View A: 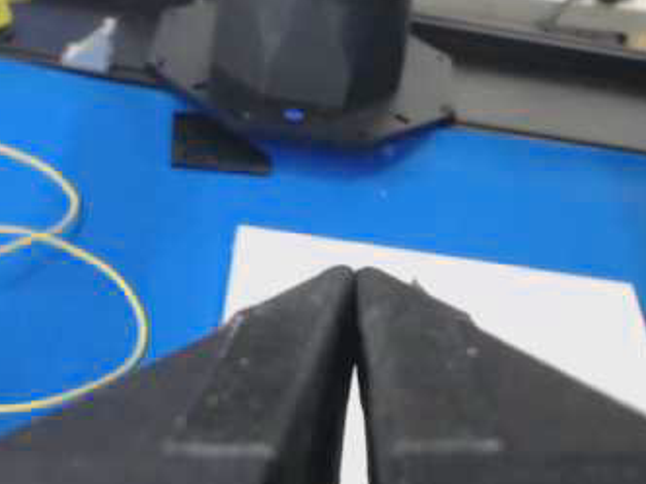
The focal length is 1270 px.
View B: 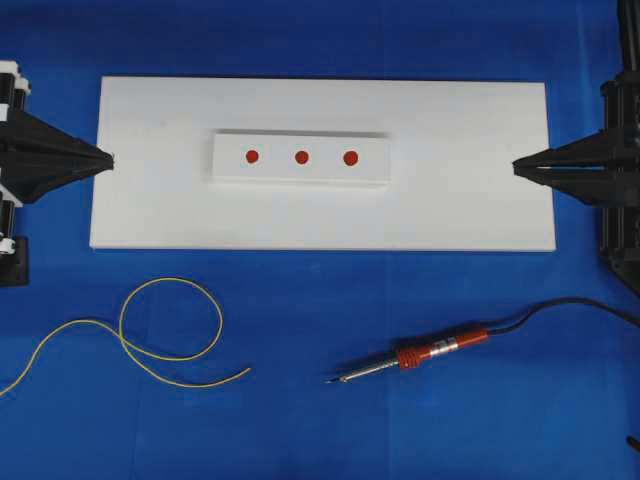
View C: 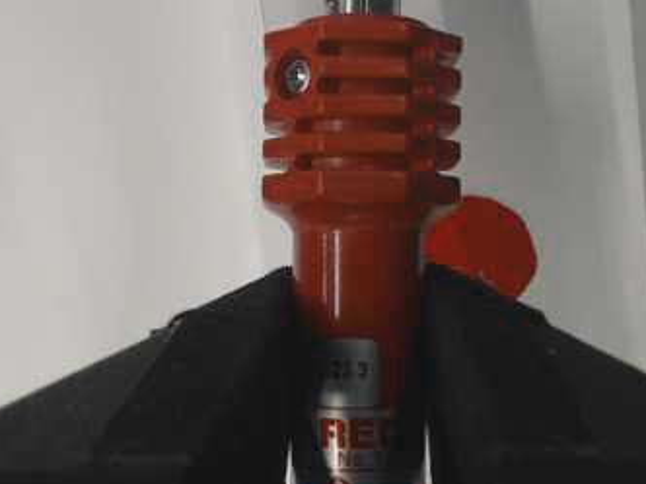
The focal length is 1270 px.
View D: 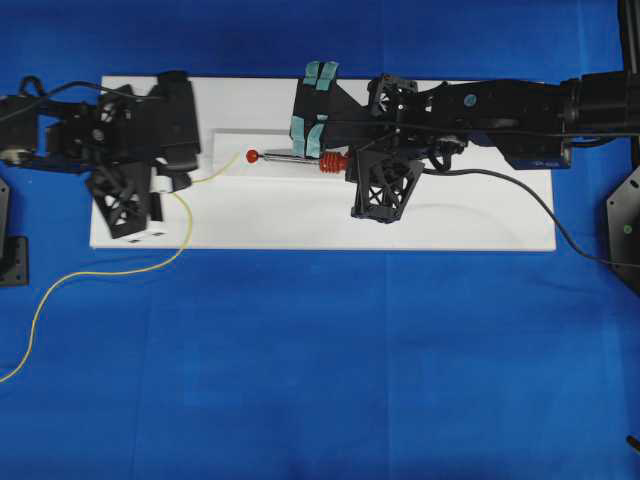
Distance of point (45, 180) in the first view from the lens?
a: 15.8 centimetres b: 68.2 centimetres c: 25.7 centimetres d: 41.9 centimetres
b
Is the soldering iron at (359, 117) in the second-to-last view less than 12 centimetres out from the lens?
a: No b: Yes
a
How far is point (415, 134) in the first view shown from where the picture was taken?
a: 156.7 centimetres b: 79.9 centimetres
b
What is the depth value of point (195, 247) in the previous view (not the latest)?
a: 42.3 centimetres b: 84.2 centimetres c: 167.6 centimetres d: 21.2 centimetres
d
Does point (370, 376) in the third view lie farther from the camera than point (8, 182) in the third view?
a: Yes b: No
b
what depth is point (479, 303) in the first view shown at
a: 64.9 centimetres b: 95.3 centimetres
a
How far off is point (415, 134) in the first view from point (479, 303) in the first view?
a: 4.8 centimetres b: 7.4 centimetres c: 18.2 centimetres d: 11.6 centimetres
c
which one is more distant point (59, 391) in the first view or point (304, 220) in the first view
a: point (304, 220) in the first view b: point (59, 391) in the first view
a
